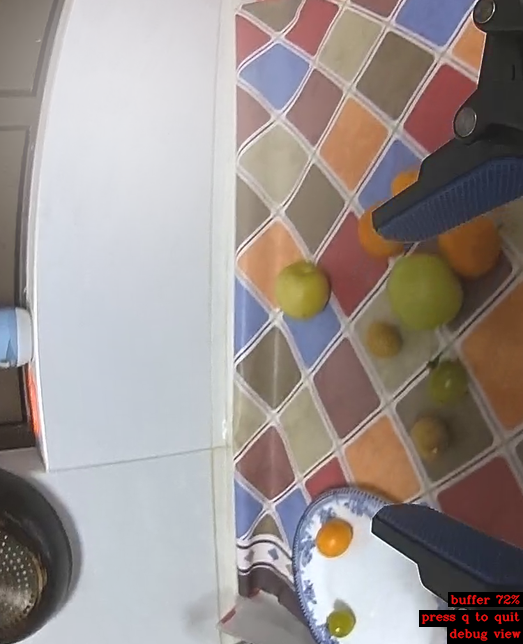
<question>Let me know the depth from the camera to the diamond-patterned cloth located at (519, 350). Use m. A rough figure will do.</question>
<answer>~0.23 m</answer>
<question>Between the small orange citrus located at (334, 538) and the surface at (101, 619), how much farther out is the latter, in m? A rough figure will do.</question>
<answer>~0.05 m</answer>
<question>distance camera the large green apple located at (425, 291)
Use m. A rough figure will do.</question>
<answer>~0.25 m</answer>
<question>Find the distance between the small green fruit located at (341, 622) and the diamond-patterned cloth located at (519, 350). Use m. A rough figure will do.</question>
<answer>~0.29 m</answer>
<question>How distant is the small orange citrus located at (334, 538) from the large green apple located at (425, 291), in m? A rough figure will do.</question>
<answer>~0.23 m</answer>
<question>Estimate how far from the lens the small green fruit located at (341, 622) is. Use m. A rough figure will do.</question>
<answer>~0.33 m</answer>
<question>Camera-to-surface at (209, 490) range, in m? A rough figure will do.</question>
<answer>~0.46 m</answer>
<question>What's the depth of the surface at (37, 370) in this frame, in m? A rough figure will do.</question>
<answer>~0.36 m</answer>
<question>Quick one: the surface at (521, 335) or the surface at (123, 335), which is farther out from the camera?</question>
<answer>the surface at (123, 335)</answer>
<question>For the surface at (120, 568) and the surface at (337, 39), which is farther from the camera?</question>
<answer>the surface at (120, 568)</answer>
